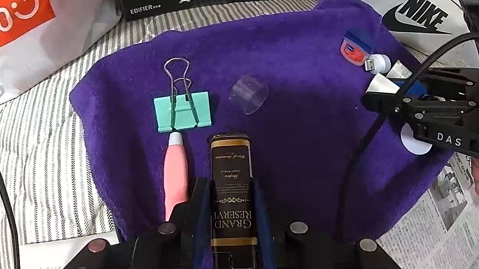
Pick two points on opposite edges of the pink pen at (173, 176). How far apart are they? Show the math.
Physical span ~ 1.6 cm
Endpoints: (163, 176), (187, 176)
Span in pixels = 187 - 163 = 24 px
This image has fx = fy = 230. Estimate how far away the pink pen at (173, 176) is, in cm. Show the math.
Distance from the camera = focal length * physical span / span in pixels = 230 * 1.6 / 24 = 15.3 cm
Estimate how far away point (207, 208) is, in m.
0.10
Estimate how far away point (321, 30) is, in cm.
23.6
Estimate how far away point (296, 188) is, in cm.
15.5
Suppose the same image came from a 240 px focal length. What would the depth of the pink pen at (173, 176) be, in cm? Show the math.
Distance from the camera = focal length * physical span / span in pixels = 240 * 1.6 / 24 = 16.0 cm
